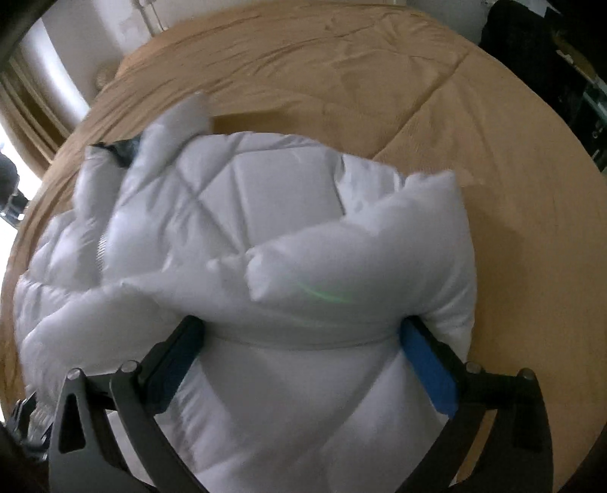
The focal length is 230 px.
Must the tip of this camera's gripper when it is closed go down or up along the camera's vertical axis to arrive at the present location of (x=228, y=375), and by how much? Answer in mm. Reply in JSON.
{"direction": "down", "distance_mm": 25}

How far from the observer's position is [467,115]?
0.180 meters

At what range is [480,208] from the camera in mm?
132

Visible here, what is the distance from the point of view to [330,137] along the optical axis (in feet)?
0.583

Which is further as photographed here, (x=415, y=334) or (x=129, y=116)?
(x=129, y=116)

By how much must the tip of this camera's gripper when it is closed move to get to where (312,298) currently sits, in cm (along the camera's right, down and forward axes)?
(0.5, -1.8, -3.8)

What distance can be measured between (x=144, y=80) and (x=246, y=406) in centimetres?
72.6

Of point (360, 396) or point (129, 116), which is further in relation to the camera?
point (129, 116)

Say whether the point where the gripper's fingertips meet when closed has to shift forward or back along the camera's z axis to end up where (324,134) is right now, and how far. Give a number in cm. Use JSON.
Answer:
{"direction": "forward", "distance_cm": 5.1}

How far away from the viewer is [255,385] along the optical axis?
9.7 cm

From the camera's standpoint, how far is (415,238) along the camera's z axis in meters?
0.088

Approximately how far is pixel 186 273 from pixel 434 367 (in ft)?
0.373

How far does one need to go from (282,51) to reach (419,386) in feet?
1.565

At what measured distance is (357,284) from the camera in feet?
0.291

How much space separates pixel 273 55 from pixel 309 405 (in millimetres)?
460

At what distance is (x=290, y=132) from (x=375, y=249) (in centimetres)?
14.7

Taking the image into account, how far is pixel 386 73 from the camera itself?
0.228 metres

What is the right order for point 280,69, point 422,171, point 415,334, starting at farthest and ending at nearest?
point 280,69 > point 422,171 > point 415,334

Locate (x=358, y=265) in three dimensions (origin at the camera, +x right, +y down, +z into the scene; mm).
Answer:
(24, 6, 88)

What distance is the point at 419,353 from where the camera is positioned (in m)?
0.082

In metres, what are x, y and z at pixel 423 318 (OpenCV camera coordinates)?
(0.062, 0.033, 0.097)

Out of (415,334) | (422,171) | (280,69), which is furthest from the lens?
(280,69)

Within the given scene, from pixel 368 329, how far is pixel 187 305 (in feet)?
0.280

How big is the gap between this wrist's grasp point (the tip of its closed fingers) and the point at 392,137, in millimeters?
162

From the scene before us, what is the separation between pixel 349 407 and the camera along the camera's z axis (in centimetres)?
9.1

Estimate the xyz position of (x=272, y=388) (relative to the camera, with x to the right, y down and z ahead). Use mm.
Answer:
(-11, 65, 96)

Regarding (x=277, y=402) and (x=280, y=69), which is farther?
(x=280, y=69)
